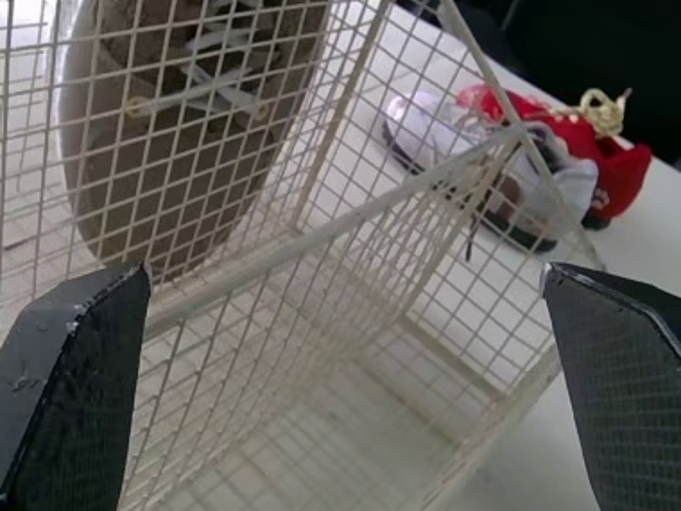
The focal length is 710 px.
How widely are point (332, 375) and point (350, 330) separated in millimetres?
24

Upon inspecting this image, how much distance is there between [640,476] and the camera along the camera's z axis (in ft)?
0.257

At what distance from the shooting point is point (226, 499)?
0.274m

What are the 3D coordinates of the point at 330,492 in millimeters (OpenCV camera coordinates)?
(-4, 97, 295)

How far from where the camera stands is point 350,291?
340 mm

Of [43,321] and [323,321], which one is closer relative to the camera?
[43,321]

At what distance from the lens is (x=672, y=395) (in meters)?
0.073

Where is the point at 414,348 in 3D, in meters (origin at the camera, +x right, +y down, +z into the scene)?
(0.039, 0.049, 0.383)

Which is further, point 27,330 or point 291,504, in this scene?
point 291,504

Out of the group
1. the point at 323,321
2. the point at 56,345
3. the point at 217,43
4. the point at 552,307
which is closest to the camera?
the point at 56,345

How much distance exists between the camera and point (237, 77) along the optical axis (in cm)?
24.2

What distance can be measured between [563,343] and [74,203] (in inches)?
7.80

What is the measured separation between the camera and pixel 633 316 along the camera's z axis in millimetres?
82

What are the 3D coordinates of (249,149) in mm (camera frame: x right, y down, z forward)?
(-36, -42, 277)

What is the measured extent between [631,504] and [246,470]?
0.226 meters

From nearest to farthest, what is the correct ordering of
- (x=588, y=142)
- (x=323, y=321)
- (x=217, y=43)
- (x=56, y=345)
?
1. (x=56, y=345)
2. (x=217, y=43)
3. (x=323, y=321)
4. (x=588, y=142)

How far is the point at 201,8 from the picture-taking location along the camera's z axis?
0.217 m

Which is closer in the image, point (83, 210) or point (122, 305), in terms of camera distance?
point (122, 305)

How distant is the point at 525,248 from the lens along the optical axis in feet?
1.634

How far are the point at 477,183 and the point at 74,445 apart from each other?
0.853 feet

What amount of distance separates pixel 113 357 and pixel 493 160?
0.774 feet

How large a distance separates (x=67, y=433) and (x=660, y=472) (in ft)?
0.194

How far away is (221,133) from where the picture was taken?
0.855 ft
